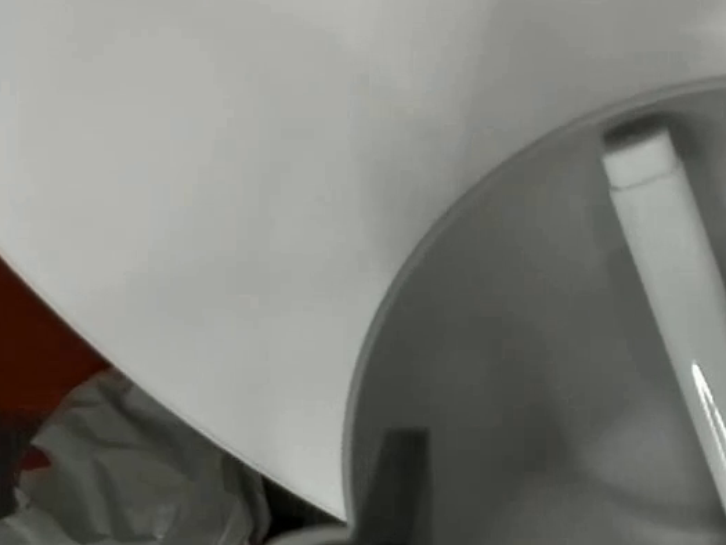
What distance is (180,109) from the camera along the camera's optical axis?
0.263 metres

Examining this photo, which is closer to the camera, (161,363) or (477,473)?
(477,473)

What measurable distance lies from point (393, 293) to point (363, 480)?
0.042 metres

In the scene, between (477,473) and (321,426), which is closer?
(477,473)

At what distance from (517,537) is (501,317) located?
56 millimetres

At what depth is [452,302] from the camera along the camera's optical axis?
213 millimetres

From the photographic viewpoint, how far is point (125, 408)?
0.987 m

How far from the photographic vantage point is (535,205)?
22.0 centimetres

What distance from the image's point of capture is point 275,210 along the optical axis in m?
0.267

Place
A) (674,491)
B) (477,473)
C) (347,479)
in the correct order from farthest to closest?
(674,491)
(477,473)
(347,479)

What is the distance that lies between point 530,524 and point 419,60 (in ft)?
0.385

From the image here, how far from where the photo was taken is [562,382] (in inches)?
10.09

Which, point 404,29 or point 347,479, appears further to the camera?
point 404,29

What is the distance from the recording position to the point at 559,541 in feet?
0.821

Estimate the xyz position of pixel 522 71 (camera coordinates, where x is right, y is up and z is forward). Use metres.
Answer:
(0.039, 0.048, 0.246)

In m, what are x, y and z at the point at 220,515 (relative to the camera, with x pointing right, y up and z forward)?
(-0.136, -0.236, 0.999)

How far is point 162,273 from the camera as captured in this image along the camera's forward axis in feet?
0.908

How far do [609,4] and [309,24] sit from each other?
7.1 cm

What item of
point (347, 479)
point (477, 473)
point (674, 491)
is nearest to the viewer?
point (347, 479)

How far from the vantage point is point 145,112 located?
0.868 feet

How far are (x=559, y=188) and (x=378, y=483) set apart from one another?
105mm

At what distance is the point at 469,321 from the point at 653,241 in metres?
0.044

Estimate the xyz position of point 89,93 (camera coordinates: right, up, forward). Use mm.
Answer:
(-66, 43, 265)
